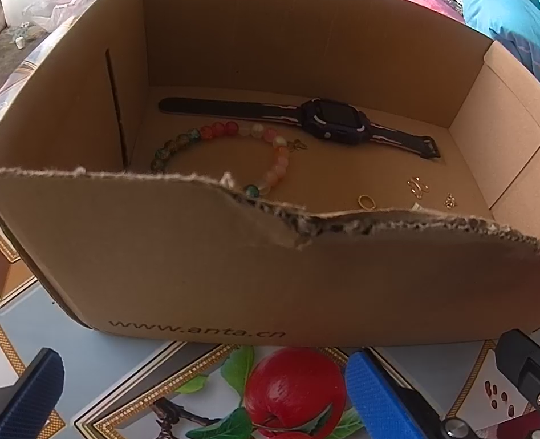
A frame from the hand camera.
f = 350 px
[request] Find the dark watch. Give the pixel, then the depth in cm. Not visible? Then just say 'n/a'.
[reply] [332, 120], 26.0 centimeters
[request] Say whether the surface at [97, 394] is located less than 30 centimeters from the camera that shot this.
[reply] yes
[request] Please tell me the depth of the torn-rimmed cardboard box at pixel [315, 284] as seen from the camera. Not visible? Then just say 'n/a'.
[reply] I'd estimate 10.3 centimeters.
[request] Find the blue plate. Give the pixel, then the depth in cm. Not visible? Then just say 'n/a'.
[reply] n/a
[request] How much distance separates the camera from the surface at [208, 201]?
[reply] Looks like 6.8 centimeters.
